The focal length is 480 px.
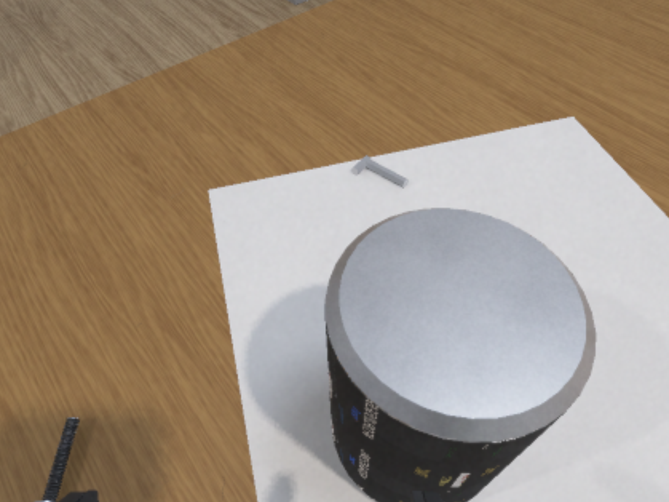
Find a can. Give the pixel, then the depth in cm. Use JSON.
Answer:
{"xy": [449, 352], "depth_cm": 12.2}

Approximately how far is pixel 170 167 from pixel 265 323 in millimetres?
144

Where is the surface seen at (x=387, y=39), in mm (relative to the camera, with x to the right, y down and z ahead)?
(46, -187, 424)

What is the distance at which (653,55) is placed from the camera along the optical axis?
0.401m

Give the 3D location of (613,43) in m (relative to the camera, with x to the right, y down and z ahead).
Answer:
(0.240, -0.178, 0.413)

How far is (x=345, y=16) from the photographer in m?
0.449

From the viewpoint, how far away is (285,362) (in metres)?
0.239

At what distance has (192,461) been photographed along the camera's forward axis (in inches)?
8.31

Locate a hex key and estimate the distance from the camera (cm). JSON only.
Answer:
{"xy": [379, 171], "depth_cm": 31.5}

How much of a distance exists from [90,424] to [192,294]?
79mm

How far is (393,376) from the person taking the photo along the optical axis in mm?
118

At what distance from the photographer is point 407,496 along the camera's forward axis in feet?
0.553

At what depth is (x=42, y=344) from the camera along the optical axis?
0.247 meters

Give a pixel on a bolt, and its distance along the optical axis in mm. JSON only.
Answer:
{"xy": [56, 469], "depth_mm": 202}

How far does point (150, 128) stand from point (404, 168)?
189 mm

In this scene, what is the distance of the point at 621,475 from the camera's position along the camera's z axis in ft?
0.674
